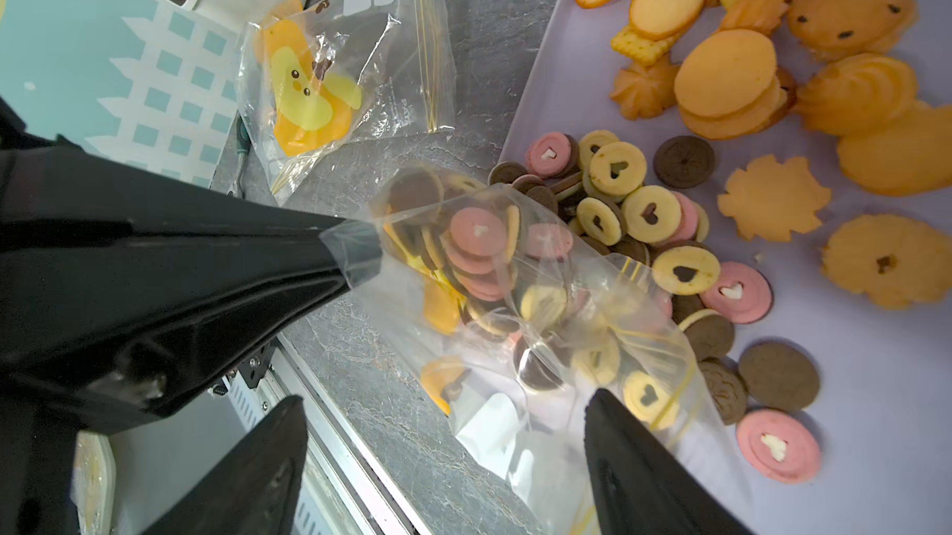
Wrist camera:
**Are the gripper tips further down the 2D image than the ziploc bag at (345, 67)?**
yes

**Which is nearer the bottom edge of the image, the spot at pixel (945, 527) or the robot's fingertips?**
the spot at pixel (945, 527)

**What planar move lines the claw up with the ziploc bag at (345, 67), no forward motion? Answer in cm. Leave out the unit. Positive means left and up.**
[9.8, 5.9]

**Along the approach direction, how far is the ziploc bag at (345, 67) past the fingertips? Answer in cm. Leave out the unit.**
32.0

